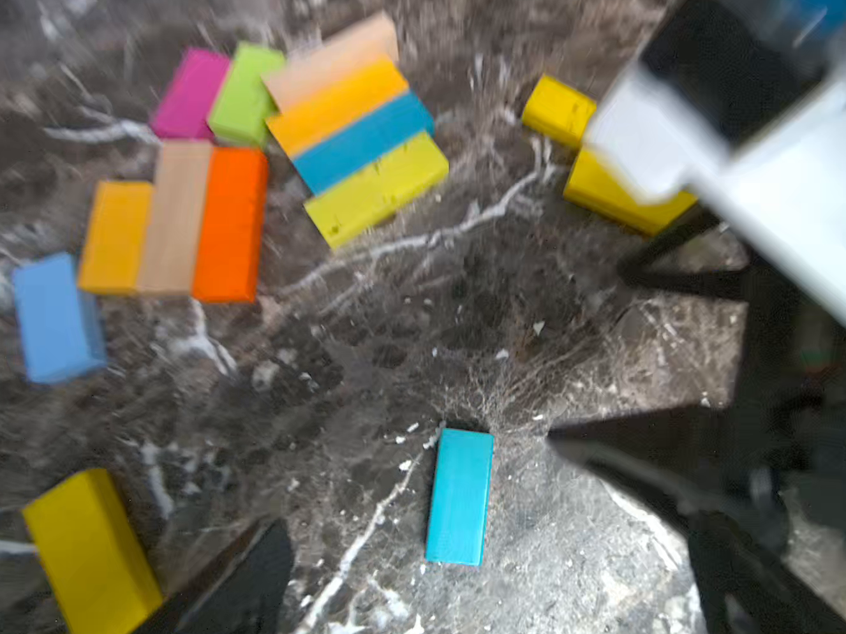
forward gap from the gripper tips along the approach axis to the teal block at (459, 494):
93 mm
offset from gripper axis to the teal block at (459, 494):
Left by 13 mm and down by 103 mm
